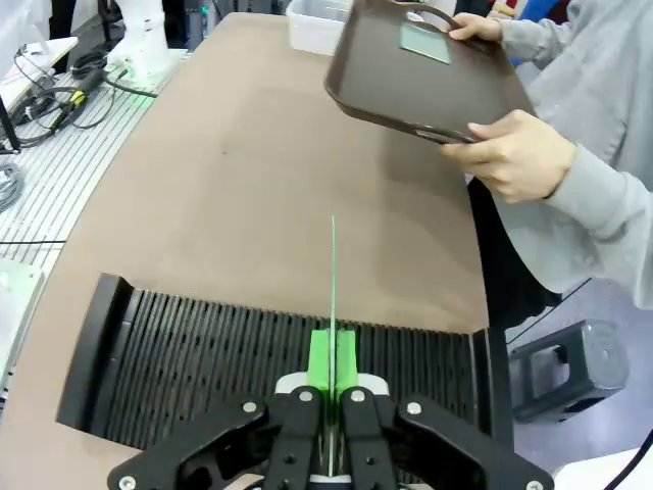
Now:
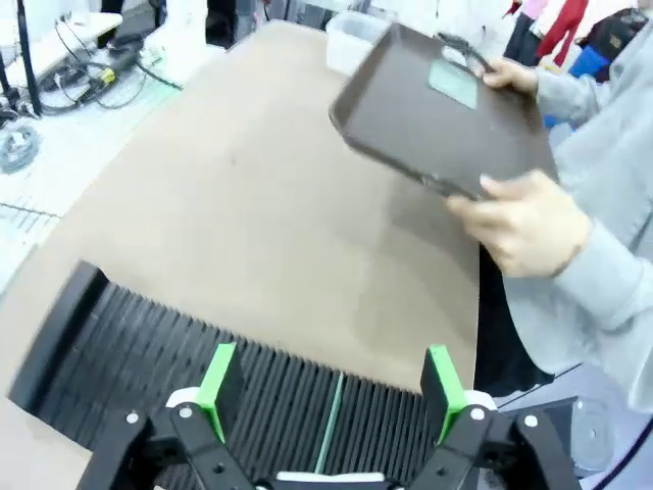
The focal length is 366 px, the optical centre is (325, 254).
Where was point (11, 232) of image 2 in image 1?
[16, 268]
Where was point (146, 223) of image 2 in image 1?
[154, 225]
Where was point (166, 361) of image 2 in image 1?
[206, 350]
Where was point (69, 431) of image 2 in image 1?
[124, 438]
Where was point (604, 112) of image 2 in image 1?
[567, 50]
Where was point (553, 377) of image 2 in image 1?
[561, 297]
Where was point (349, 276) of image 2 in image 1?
[356, 236]
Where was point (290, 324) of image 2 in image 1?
[312, 291]
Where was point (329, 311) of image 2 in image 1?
[345, 272]
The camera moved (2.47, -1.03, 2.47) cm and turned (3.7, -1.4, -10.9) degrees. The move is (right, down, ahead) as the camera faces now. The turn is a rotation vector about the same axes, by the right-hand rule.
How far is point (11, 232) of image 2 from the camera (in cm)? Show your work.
Same point in image 1: (16, 268)
Lens distortion: too large to triangulate
Depth by eye: about 50.3 cm
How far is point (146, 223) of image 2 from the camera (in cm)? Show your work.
Same point in image 1: (154, 225)
Lens distortion: too large to triangulate
Depth by eye: about 44.8 cm
